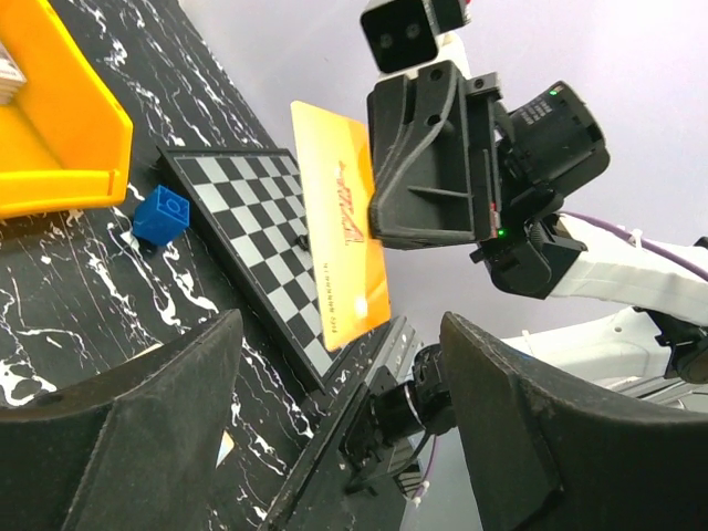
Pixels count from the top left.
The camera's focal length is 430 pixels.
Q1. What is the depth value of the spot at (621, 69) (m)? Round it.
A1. The camera is 0.61 meters from the spot at (621, 69).

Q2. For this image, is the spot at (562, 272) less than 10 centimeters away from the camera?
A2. nope

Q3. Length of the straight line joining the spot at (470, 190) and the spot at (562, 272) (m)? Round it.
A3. Close to 0.17 meters.

